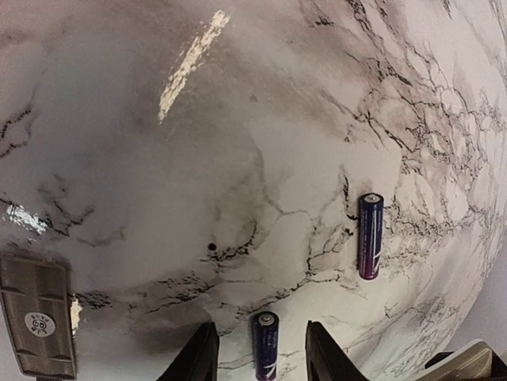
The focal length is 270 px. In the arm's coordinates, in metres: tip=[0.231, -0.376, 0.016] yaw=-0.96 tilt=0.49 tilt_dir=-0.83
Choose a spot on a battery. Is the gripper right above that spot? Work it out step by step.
Battery: pixel (372, 202)
Spot straight below the gripper: (252, 323)
Offset right in the picture ≈ 0.054 m
Offset up in the picture ≈ 0.043 m
Picture right, in the arm's axes = (cos(yaw), sin(yaw)) = (cos(-0.96), sin(-0.96)) = (0.574, -0.819)
Picture up, in the arm's axes = (-sin(yaw), cos(yaw)) = (0.819, 0.574)
Move = offset right × picture right + offset up × picture up = 0.054 × (0.574, -0.819) + 0.043 × (0.819, 0.574) = (0.066, -0.020) m
New position = tip + move = (0.231, -0.376) + (0.066, -0.020) = (0.297, -0.396) m
Distance to move = √(0.066² + (-0.020)²) = 0.069 m
Lined up (within 0.02 m)? 0.069 ≥ 0.02, so no
